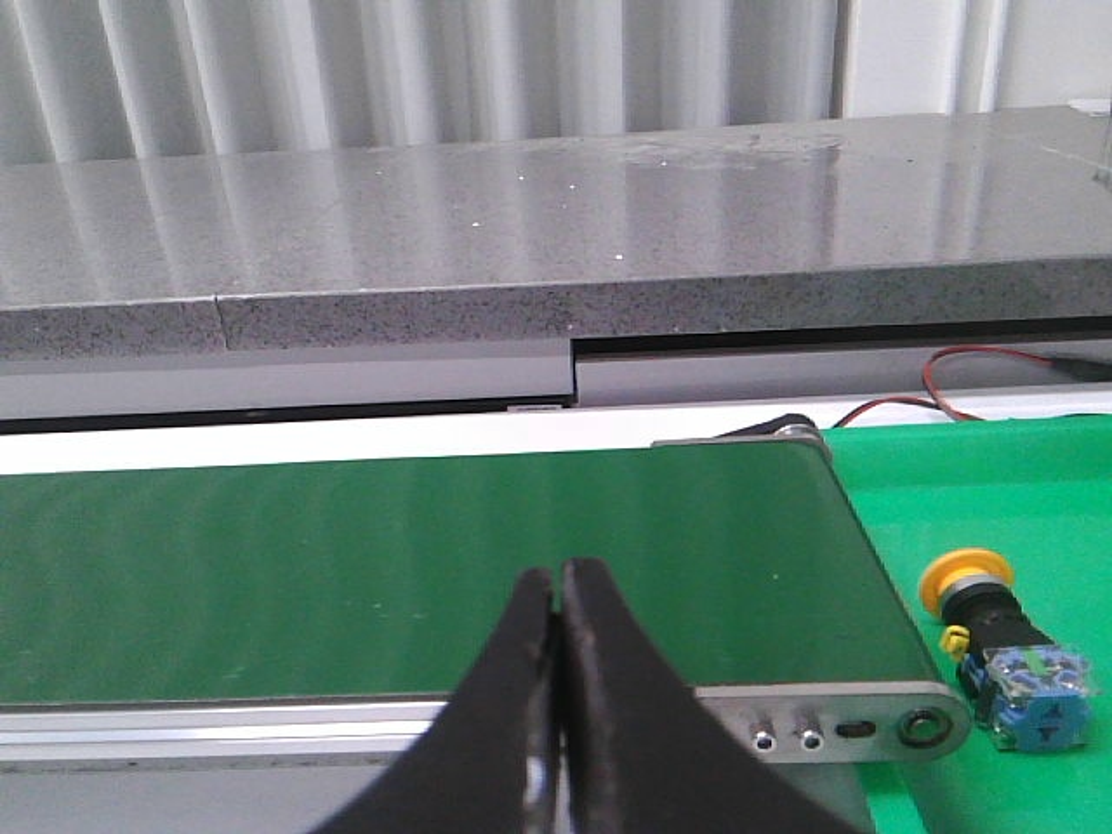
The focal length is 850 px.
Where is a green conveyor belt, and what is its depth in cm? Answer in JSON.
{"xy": [417, 556], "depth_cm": 33.3}
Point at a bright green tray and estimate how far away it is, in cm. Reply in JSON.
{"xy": [1008, 487], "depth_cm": 46.5}
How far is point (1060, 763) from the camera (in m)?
0.310
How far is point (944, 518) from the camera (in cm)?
44.6
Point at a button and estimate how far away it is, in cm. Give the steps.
Pixel: (1003, 643)
Edge pixels: (966, 550), (1057, 750)
Apparent size = sqrt((1057 - 966)^2 + (750 - 550)^2) = 220 px
Physical size ≈ 8.1 cm
Depth = focal length * physical size / apparent size = 850 * 8.1 / 220 = 31.3 cm
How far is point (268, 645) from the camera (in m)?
0.293
